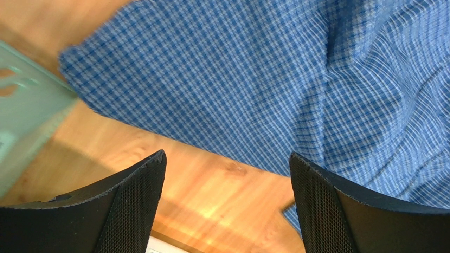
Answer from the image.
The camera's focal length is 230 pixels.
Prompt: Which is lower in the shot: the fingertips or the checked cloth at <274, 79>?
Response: the fingertips

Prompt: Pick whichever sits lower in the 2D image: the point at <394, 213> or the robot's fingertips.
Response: the point at <394, 213>

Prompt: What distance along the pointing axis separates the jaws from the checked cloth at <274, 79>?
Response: 9.9 centimetres

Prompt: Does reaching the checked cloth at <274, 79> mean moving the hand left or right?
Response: right

